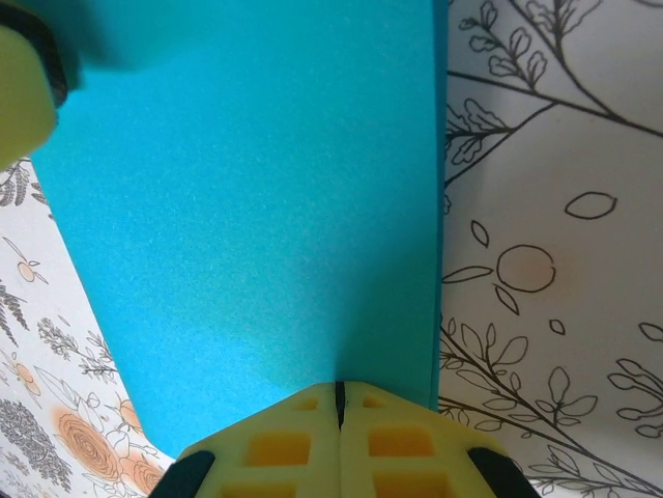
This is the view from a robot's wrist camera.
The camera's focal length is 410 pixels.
which is nearer, point (638, 303) or point (107, 158)
point (638, 303)
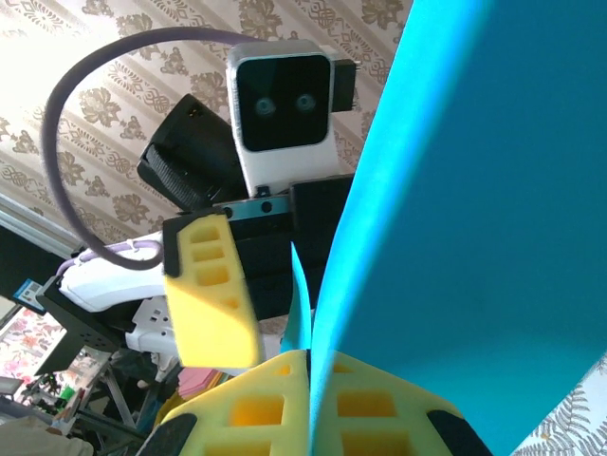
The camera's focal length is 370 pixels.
which is nearer, point (272, 87) or point (404, 387)
point (404, 387)
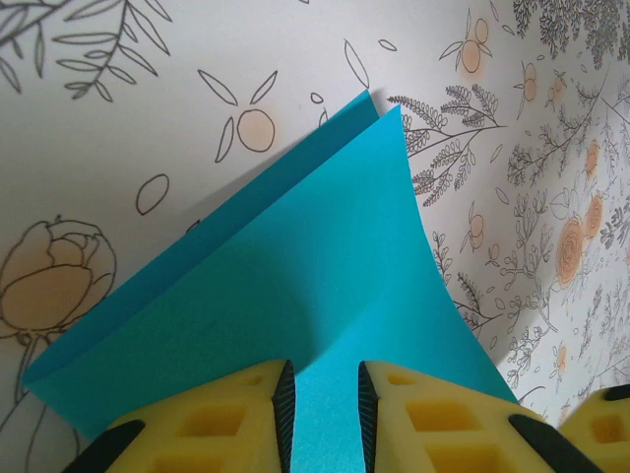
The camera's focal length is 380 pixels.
which is nearer, point (310, 420) or point (507, 453)
point (507, 453)
